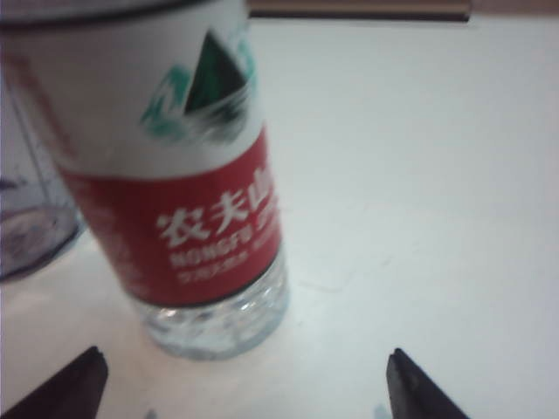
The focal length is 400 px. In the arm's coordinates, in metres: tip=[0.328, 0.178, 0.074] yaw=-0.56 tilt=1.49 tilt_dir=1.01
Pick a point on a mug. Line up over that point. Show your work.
Mug: at (26, 227)
Spot straight below the gripper: below the picture
Error right in the picture ~ -0.118 m
Error up in the picture ~ 0.092 m
Picture right, in the arm's axes = (cos(yaw), sin(yaw)) = (cos(-0.56), sin(-0.56)) = (0.847, -0.531)
Picture up, in the arm's axes = (-sin(yaw), cos(yaw)) = (0.531, 0.847)
Move = error right * picture right + error up * picture up = -0.118 * (0.847, -0.531) + 0.092 * (0.531, 0.847) = (-0.051, 0.141) m
Target = tip + move = (0.328, 0.178) + (-0.051, 0.141) = (0.277, 0.319) m
Distance to move = sqrt((-0.051)**2 + 0.141**2) = 0.150 m
Already lined up (within 0.02 m)? 0.150 >= 0.02, so no
